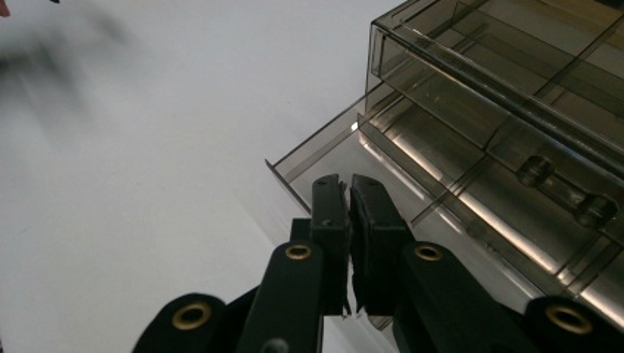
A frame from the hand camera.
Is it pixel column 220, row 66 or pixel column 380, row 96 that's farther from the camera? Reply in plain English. Between pixel column 220, row 66 and pixel column 380, row 96, the one lying at greater depth is pixel column 220, row 66.
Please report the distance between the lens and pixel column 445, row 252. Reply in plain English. The camera sees pixel column 445, row 252 at a depth of 7.0 cm.
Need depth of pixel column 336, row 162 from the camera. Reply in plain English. The distance from the camera to pixel column 336, row 162 comes out to 24.5 cm.
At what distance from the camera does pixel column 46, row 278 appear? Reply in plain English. From where the picture was taken, pixel column 46, row 278 is about 22.5 cm away.
